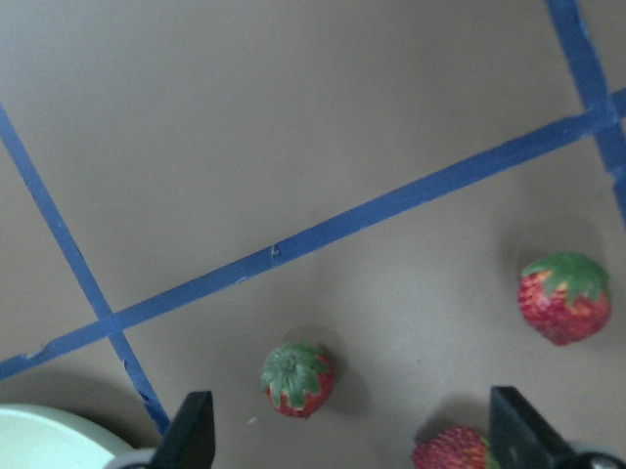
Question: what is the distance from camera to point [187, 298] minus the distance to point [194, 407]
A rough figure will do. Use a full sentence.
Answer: Seen from the camera, point [187, 298] lies further off than point [194, 407] by about 8 cm.

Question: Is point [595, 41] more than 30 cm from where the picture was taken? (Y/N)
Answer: N

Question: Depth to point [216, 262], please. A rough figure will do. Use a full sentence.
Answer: Looking through the camera, point [216, 262] is about 21 cm away.

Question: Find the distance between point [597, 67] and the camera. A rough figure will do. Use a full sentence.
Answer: Measured from the camera, point [597, 67] is 16 cm away.

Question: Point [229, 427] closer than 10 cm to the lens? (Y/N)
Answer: N

